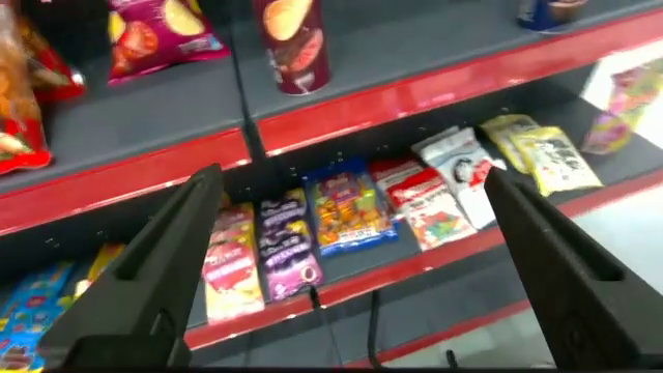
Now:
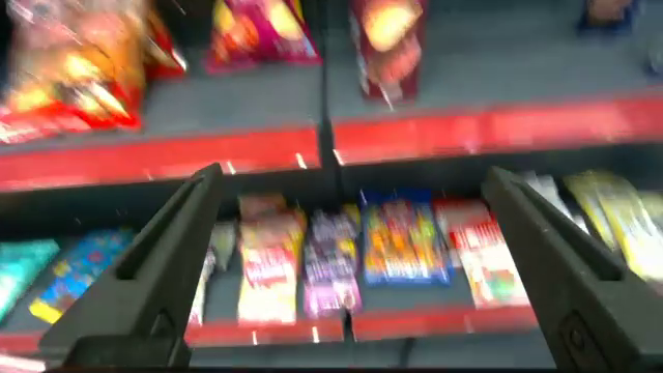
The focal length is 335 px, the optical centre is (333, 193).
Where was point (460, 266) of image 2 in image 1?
[402, 218]
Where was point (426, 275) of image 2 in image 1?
[374, 232]
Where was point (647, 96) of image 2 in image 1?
[518, 45]
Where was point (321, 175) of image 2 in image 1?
[260, 166]
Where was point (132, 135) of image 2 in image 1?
[40, 170]
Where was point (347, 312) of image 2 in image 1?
[310, 285]
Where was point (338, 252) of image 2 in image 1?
[289, 233]
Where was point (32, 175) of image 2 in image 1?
out of view
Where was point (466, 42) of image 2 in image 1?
[366, 13]
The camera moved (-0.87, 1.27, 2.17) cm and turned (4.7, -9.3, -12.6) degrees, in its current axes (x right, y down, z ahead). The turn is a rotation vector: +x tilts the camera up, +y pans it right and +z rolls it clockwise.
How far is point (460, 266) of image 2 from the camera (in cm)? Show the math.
Match in image 1: (402, 218)
Lens distortion: small
Without the rotation = (402, 218) rotated by (-4.7, 9.3, 12.6) degrees = (451, 269)
Disparity in x = 451 − 460 = -9 px, too small to triangulate
Depth by eye ≈ 66.3 cm
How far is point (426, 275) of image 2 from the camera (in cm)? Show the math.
Match in image 1: (374, 232)
Lens distortion: small
Without the rotation = (374, 232) rotated by (-4.7, 9.3, 12.6) degrees = (418, 276)
Disparity in x = 418 − 426 = -8 px, too small to triangulate
Depth by eye ≈ 63.4 cm
